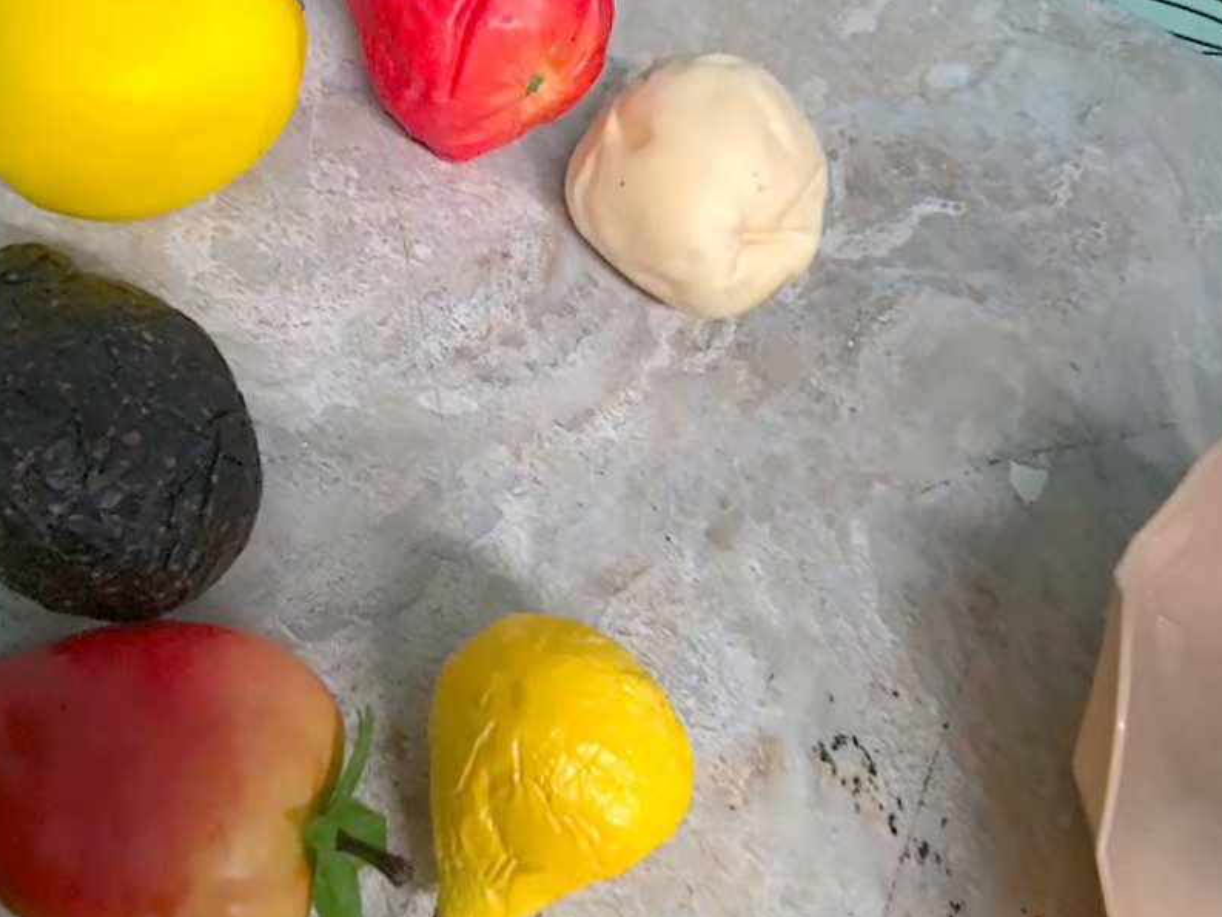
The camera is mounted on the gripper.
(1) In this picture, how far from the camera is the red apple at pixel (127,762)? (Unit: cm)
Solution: Depth: 17.1 cm.
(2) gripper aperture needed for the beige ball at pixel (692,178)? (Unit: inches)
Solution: Just about 2.5 in.
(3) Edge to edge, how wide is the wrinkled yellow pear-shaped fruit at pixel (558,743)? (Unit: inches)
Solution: 2.1 in or so.
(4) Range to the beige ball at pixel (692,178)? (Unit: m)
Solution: It's roughly 0.274 m from the lens.
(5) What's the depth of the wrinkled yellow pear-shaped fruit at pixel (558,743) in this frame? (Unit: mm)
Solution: Approximately 198 mm.
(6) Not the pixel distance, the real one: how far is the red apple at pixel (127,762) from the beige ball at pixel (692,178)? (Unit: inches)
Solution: Somewhere around 7.5 in.
